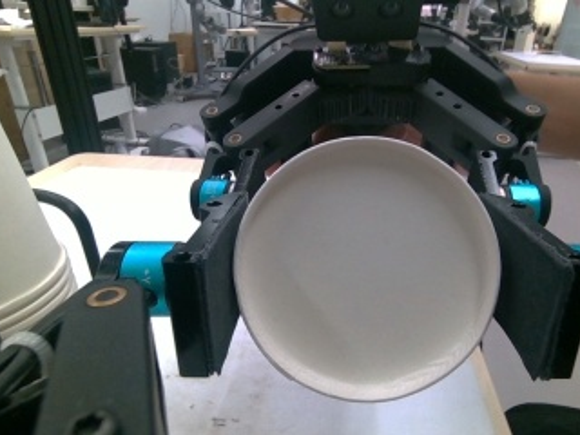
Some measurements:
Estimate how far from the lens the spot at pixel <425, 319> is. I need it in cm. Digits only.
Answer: 7.4
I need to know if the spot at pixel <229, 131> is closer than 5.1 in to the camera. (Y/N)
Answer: N
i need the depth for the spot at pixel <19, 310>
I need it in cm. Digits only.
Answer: 17.2
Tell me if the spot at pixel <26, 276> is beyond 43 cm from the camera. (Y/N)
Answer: N
